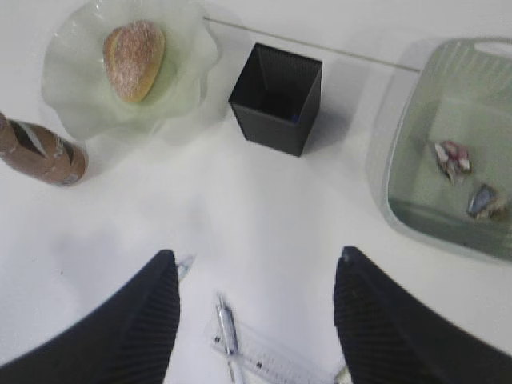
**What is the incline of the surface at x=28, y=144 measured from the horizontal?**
roughly 79°

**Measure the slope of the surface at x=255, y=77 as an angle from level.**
roughly 89°

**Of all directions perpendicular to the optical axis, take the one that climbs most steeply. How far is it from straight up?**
roughly 74°

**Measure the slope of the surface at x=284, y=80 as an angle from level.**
roughly 90°

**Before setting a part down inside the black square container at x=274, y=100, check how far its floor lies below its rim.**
roughly 9.9 centimetres

